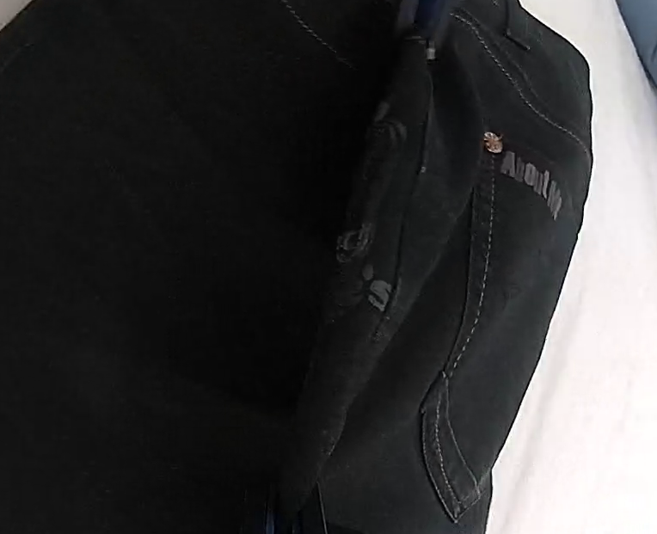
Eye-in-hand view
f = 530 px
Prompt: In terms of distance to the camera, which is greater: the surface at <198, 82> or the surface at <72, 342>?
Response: The surface at <198, 82>

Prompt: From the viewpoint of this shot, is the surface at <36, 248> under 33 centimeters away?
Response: Yes

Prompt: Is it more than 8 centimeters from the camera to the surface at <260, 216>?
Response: Yes

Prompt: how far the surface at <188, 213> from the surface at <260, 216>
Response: Approximately 2.3 centimeters

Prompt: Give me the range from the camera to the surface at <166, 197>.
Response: Approximately 15.3 centimeters

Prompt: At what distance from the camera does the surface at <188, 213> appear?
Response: Approximately 15.5 centimeters

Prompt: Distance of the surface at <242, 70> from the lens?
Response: Approximately 17.2 centimeters

